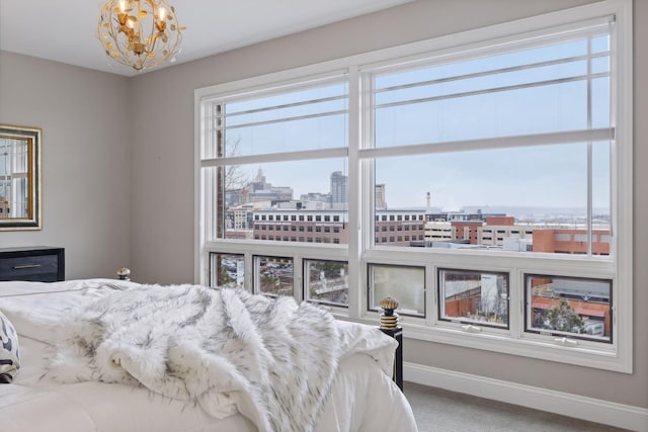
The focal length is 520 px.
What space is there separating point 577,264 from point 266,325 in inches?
80.0

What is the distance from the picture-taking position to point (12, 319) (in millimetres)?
2090

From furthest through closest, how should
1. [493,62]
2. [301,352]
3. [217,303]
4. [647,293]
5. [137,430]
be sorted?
[493,62]
[647,293]
[217,303]
[301,352]
[137,430]

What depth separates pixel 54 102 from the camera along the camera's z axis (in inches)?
196

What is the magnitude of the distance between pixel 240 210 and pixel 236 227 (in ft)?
0.51

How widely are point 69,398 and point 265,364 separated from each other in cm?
56

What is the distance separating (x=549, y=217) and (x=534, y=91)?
77cm

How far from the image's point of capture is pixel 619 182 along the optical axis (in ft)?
9.35

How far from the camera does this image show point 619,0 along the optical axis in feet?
9.29

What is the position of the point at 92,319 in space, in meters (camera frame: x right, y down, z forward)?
(-0.80, 0.36, 1.80)

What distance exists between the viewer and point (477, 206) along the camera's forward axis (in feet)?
11.2

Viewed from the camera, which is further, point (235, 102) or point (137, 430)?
point (235, 102)

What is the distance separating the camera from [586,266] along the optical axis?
299cm

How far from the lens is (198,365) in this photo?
1.52 meters

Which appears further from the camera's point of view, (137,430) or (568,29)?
(568,29)

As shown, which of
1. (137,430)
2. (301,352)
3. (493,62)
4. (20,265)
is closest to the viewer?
(137,430)

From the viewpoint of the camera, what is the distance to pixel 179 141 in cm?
508

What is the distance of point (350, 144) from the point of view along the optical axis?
12.7 feet

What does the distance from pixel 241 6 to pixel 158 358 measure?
114 inches

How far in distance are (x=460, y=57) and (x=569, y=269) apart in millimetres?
1517

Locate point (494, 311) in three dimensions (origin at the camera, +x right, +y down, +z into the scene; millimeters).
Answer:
(1093, 610, 3338)

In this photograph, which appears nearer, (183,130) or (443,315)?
(443,315)

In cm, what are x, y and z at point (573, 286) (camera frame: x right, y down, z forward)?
(146, 41, 304)
